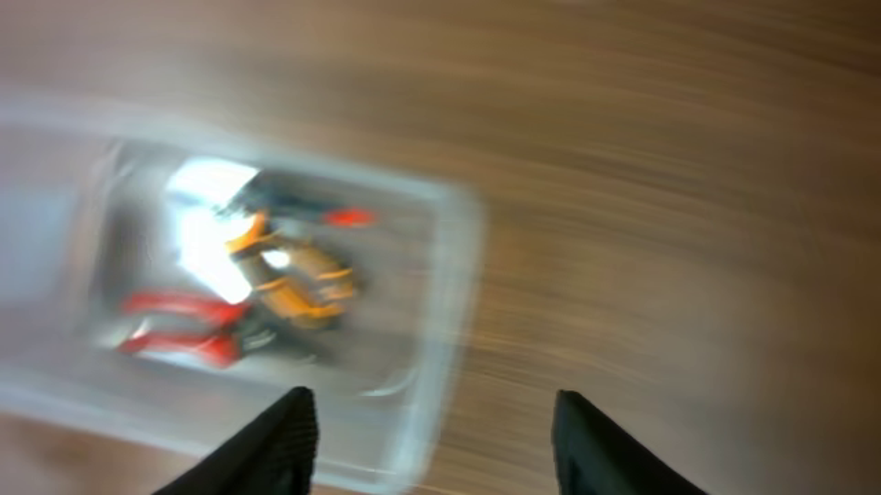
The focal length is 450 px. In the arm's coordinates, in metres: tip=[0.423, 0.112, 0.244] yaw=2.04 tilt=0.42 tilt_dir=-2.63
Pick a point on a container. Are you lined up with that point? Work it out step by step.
Container: pixel (92, 153)
Where the gripper would land: (444, 288)
Error right in the image ≈ -0.288 m
Error up in the image ≈ 0.106 m
Image right, in the arm's axes = (cos(yaw), sin(yaw)) = (cos(2.04), sin(2.04)) = (-0.452, 0.892)
Image up, in the arm's axes = (-sin(yaw), cos(yaw)) = (-0.892, -0.452)
Move = error right × image right + error up × image up = -0.288 × (-0.452, 0.892) + 0.106 × (-0.892, -0.452) = (0.036, -0.305) m
Target = tip + move = (0.423, 0.112) + (0.036, -0.305) = (0.459, -0.193) m
Distance to move = √(0.036² + (-0.305)²) = 0.307 m
Lined up (within 0.02 m)? 0.307 ≥ 0.02, so no
